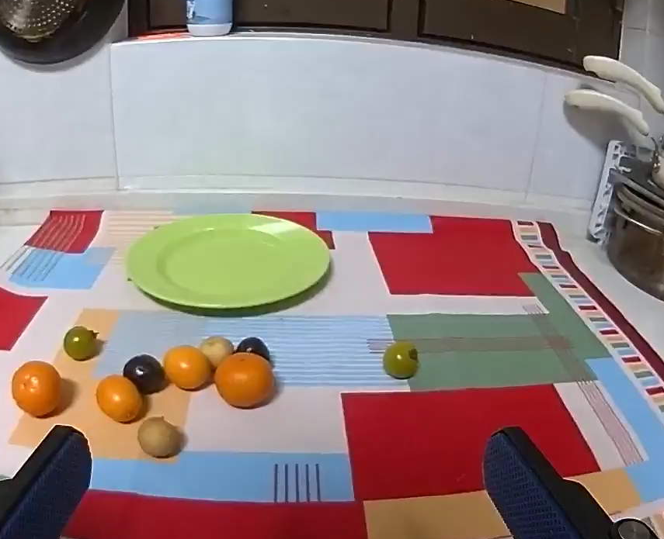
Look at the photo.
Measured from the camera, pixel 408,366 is 36.8 cm away.
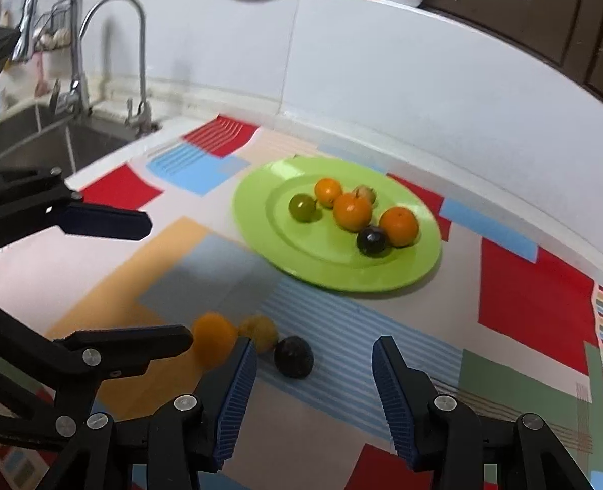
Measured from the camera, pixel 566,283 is 30.8 cm away.
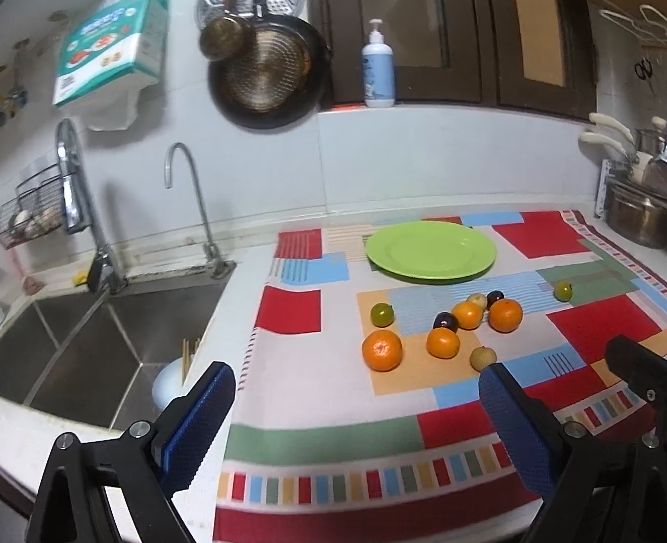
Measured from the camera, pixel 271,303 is 41.5 cm away.
